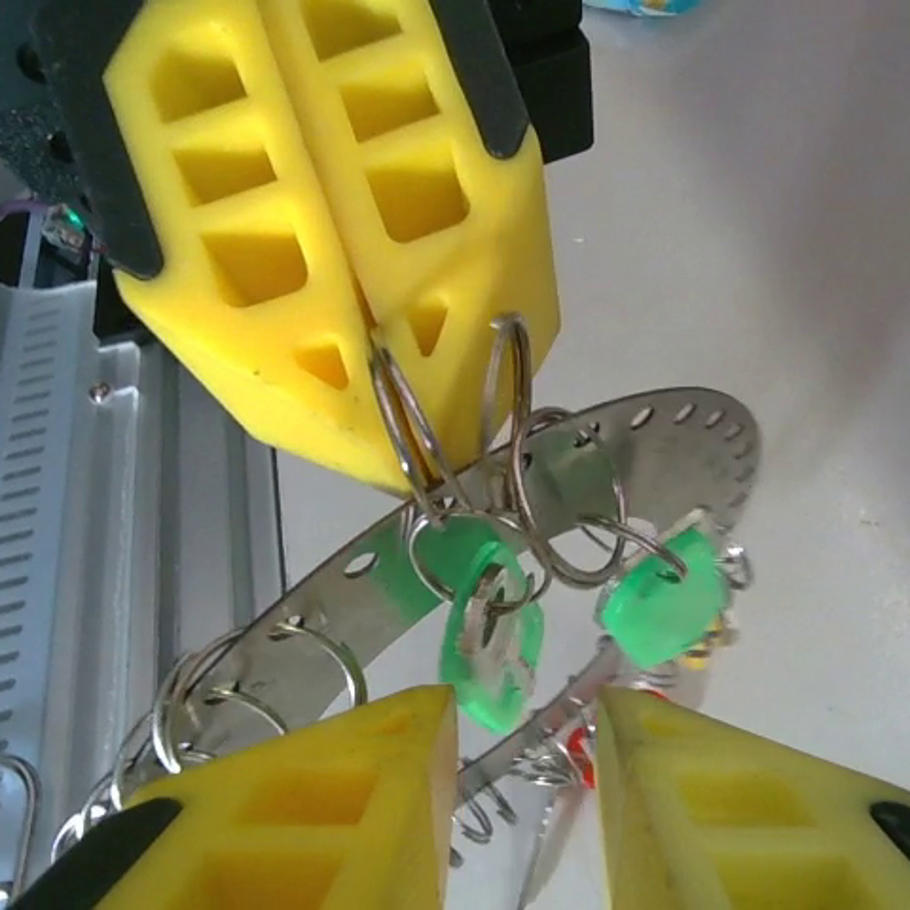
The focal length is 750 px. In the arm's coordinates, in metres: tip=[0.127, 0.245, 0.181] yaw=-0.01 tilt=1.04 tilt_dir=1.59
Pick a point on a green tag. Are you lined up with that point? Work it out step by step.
Green tag: at (658, 615)
Where the gripper would land, going straight down: (549, 848)
Error right in the picture ≈ 0.022 m
Error up in the picture ≈ 0.025 m
Picture right, in the arm's axes = (cos(yaw), sin(yaw)) = (cos(-0.01), sin(-0.01)) = (1.000, -0.010)
Picture up, in the arm's axes = (-sin(yaw), cos(yaw)) = (0.010, 1.000)
Move = error right × picture right + error up × picture up = 0.022 × (1.000, -0.010) + 0.025 × (0.010, 1.000) = (0.022, 0.025) m
Target = tip + move = (0.127, 0.245) + (0.022, 0.025) = (0.149, 0.270) m
Length of the move = √(0.022² + 0.025²) = 0.033 m
Lined up (within 0.02 m)? 0.033 ≥ 0.02, so no
